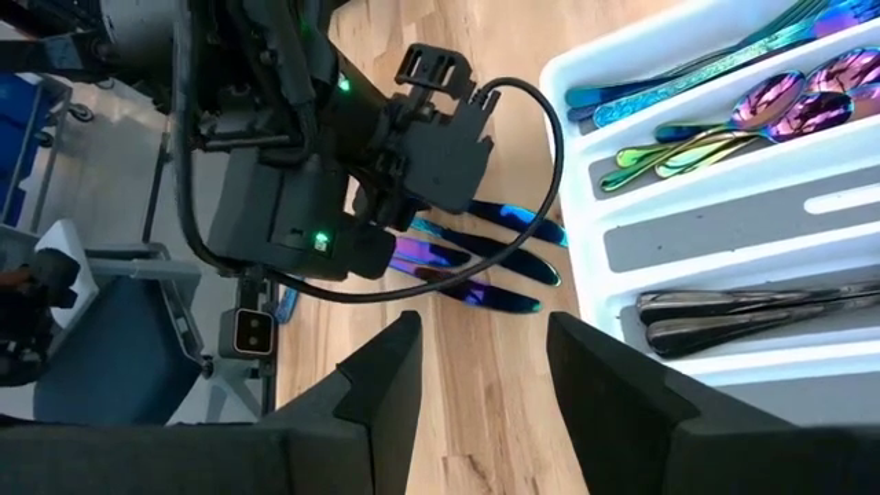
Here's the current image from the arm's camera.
Question: With the camera held level facing south, which way from centre lies the blue-teal patterned handle, east or west?
Answer: west

Question: Would the blue-teal patterned handle mostly fit inside a crop of the image's left half?
Answer: no

